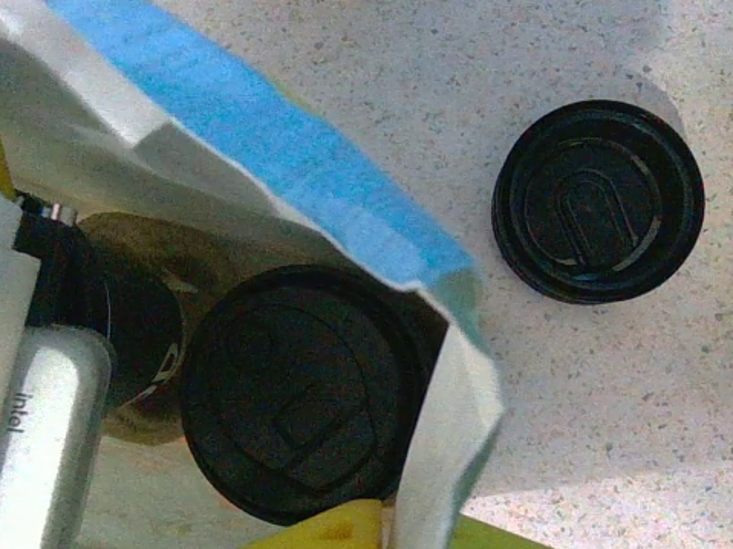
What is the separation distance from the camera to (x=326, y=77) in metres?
0.331

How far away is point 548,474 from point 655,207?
0.460 feet

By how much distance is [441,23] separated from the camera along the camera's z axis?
0.323 meters

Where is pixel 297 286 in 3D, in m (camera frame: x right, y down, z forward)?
(-0.023, 0.004, 0.198)

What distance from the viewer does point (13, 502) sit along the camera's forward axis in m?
0.082

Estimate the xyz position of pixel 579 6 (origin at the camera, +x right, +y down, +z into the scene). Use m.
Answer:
(0.110, -0.138, 0.312)

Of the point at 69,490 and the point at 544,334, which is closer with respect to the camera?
the point at 69,490

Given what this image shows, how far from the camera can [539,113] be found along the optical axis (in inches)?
12.25

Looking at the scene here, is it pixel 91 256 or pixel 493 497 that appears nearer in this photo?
pixel 91 256

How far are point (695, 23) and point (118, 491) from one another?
1.140 ft

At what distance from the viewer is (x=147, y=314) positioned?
9.18 inches

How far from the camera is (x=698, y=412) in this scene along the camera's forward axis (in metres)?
0.286

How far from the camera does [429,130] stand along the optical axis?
12.58 inches

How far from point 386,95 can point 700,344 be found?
205 millimetres

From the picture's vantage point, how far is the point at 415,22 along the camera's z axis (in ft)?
1.068

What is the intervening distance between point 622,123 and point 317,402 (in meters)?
0.185
